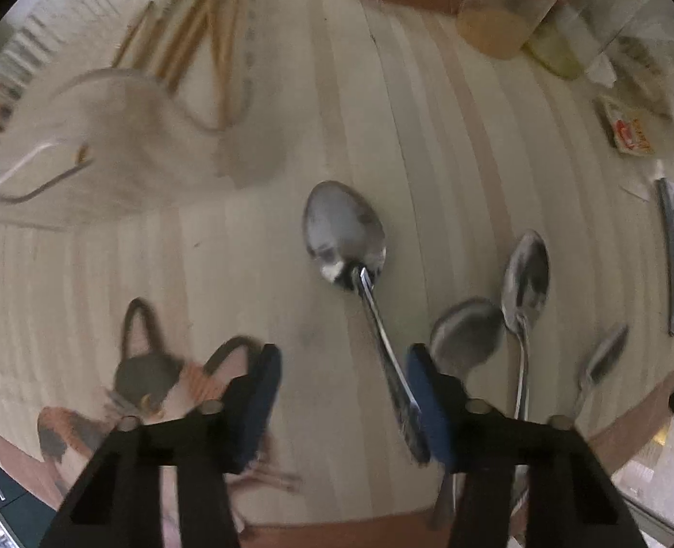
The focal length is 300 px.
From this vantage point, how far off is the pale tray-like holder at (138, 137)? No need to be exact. 14 cm
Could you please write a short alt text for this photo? Metal spoons lie on a striped tabletop beneath a dark two-fingered gripper.
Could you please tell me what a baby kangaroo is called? A joey
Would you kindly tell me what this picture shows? It shows a robot-style gripper above a pale striped table with several metal spoons, a clear container and a picture of a cat on the surface.
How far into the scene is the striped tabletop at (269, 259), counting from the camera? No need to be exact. 14 cm
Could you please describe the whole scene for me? Several shiny metal spoons rest on a beige striped tabletop that has a cat picture near the lower left. A clear container with thin sticks near it sits at the upper left, and cups and a small packet are at the upper right. Two dark gripper fingers reach in from the bottom edge.
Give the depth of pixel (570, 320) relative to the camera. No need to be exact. 14 cm
